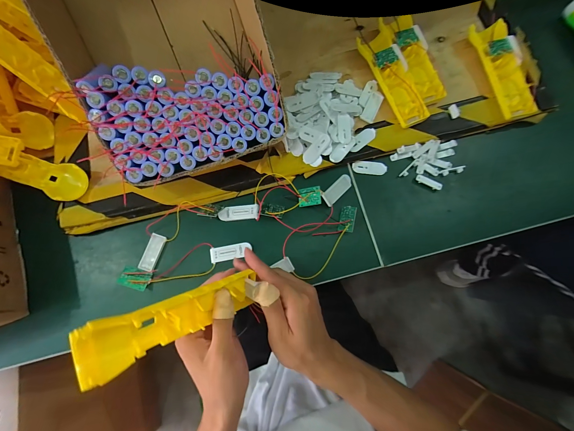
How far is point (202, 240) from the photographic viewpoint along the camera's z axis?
14.65 inches

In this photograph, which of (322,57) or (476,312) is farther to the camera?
(476,312)

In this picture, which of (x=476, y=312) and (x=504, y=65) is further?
(x=476, y=312)

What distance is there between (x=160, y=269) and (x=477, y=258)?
3.163ft

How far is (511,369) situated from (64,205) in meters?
1.413

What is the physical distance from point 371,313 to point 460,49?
0.870m

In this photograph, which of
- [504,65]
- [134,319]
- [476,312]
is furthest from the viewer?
[476,312]

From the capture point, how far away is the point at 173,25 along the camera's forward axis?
13.40 inches

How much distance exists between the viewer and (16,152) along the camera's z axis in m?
0.362

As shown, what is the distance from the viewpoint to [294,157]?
0.378 m

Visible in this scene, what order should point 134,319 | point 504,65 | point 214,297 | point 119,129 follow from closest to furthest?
point 134,319 < point 214,297 < point 119,129 < point 504,65

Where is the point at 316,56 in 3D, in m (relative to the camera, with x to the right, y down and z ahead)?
(0.049, -0.260, 0.420)

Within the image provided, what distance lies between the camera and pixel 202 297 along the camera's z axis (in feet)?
0.863

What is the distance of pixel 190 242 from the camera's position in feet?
1.222

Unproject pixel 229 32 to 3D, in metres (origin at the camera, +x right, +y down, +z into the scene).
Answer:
(-0.077, -0.247, 0.347)

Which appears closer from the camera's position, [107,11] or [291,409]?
[107,11]

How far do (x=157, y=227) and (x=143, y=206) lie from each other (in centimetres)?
3.7

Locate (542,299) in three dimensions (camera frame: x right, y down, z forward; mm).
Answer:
(793, 261, 799)

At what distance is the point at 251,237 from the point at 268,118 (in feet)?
0.532

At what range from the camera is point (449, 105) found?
1.282 ft

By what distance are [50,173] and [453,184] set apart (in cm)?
58.8

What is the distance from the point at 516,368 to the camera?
3.114 ft

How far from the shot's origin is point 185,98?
299 millimetres
